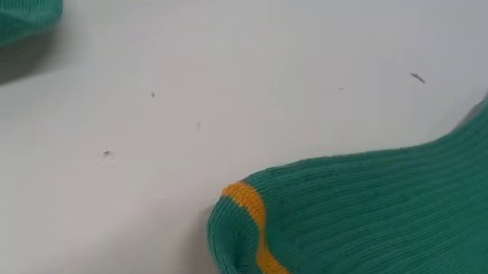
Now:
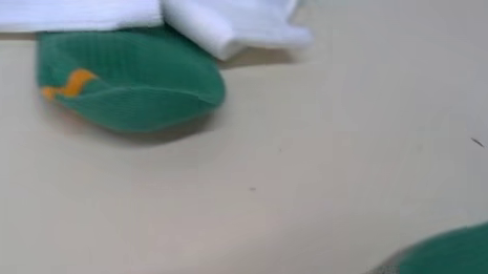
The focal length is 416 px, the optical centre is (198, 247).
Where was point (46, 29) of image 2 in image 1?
out of view
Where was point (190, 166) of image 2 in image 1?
[9, 122]
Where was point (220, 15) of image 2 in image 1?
out of view
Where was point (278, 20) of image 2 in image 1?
out of view
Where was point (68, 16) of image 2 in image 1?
out of view
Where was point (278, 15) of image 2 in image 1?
out of view
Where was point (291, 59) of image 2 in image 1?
out of view
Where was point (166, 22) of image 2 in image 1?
out of view
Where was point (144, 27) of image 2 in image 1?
out of view
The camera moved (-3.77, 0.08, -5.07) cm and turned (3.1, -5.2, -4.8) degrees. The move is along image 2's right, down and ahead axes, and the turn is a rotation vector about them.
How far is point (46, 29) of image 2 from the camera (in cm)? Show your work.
Match in image 1: out of view, so can't triangulate
Depth ≈ 19.0 cm
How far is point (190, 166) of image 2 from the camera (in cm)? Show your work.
Match in image 1: (9, 122)
Lens distortion: small
With the camera's turn undone = (9, 122) rotated by (-3.1, 5.2, 4.8) degrees = (65, 137)
Disparity in x = 65 - 190 = -125 px
Pixels from centre = 65 - 198 = -133 px
Depth = (focal length · move right - pixels from centre · move ahead) / disparity = (416 · (-3.77) - (-133) · (-5.07)) / (-125) = (-1568.32 - 674.31) / (-125) = -2242.63 / (-125) = 17.9 cm
